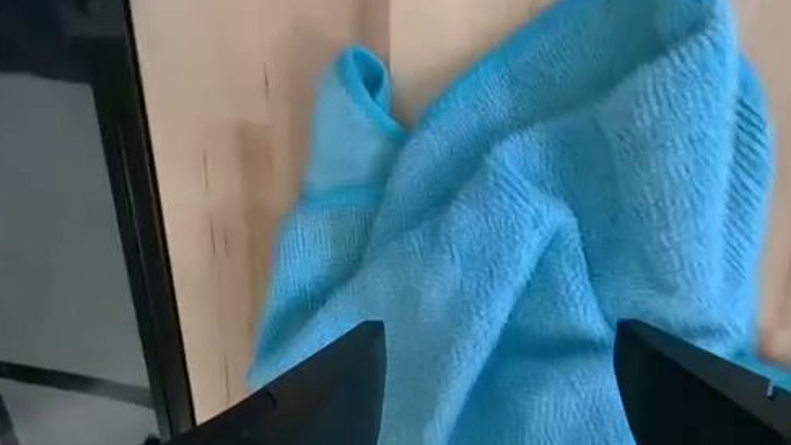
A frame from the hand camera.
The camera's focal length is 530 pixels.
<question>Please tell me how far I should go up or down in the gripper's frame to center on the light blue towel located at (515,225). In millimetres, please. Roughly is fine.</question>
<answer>up by 11</answer>
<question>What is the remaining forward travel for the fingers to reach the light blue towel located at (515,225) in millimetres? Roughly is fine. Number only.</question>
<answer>43</answer>
